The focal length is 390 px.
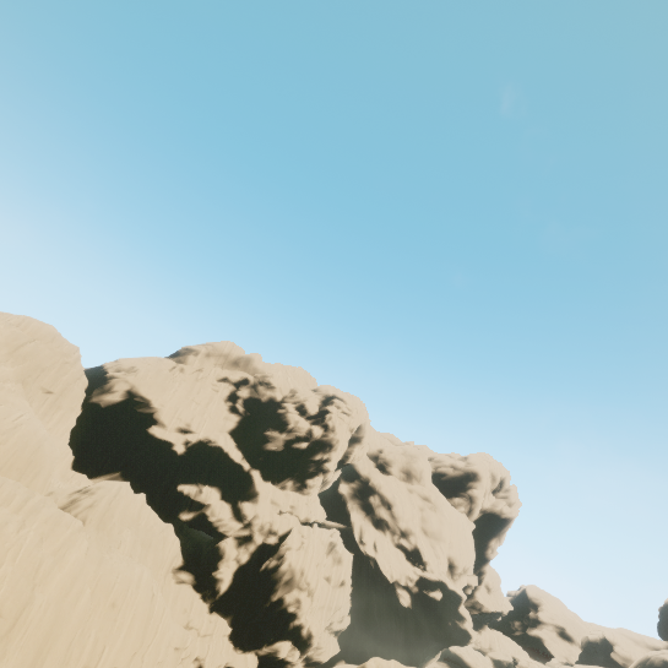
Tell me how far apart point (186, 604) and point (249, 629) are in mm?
9539

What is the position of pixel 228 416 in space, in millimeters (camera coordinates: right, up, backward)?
(-15757, -12857, -59791)

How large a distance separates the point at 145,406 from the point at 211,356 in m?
17.3

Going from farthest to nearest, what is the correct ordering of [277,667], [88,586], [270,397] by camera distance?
[270,397], [277,667], [88,586]

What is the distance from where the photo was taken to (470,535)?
7333 centimetres

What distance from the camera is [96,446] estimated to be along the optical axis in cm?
5014

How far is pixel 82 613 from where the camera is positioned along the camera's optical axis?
24070mm

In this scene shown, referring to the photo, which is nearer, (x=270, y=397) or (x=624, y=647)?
(x=270, y=397)

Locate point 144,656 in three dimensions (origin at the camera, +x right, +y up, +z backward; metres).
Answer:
(-14.46, -24.88, -29.87)

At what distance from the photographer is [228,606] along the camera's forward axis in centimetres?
4298

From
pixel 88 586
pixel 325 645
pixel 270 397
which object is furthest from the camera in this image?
pixel 270 397

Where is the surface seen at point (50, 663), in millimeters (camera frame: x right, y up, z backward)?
(-15061, -17768, -21110)

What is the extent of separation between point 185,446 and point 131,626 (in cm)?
2663

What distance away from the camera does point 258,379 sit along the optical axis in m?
65.4

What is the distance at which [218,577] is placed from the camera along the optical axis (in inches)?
1694

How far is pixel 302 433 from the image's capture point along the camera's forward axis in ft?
186

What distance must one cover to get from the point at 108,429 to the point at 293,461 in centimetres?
2411

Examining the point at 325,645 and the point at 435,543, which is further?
the point at 435,543

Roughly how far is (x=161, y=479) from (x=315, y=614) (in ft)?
86.9

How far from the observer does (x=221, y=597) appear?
42.7 meters

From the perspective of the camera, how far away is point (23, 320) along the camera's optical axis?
48060 millimetres

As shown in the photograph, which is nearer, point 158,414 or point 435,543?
point 158,414

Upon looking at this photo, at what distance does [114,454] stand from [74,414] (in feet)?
23.4
